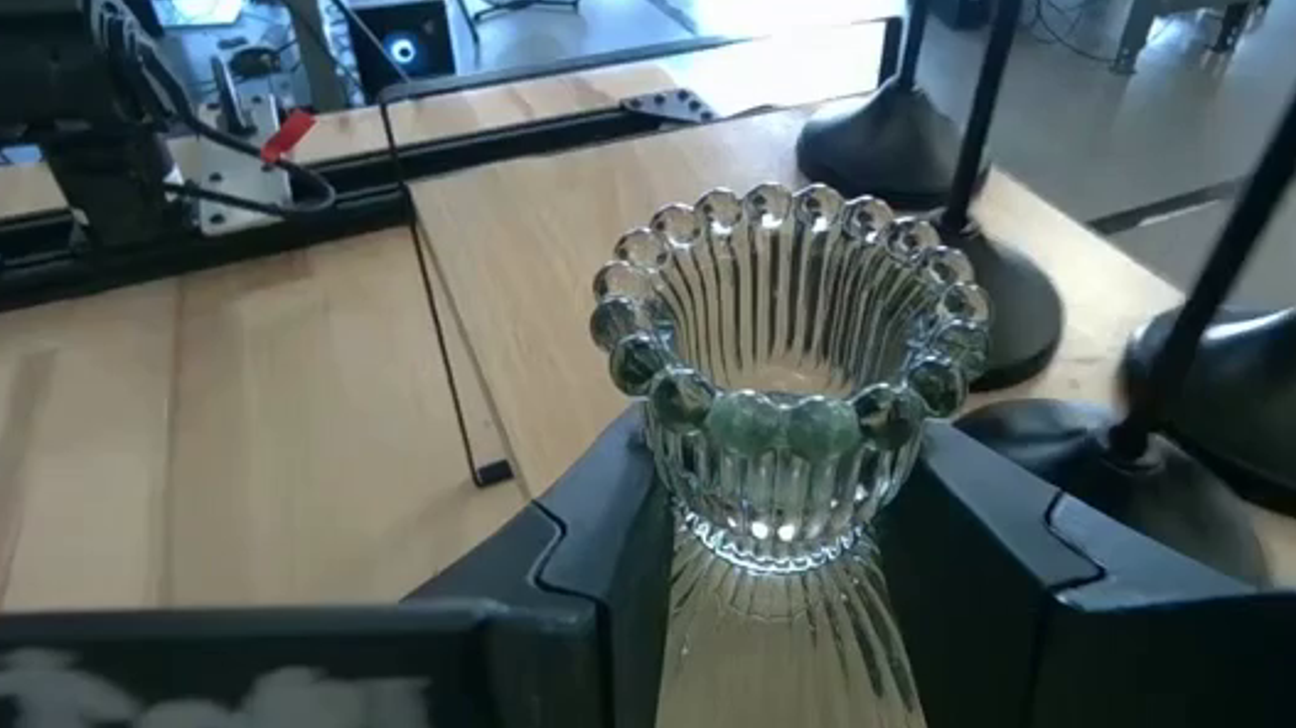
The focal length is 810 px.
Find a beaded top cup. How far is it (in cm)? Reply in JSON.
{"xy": [793, 318], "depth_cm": 10.9}
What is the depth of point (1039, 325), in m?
0.209
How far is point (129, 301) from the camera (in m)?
0.449
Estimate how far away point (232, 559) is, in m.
0.323
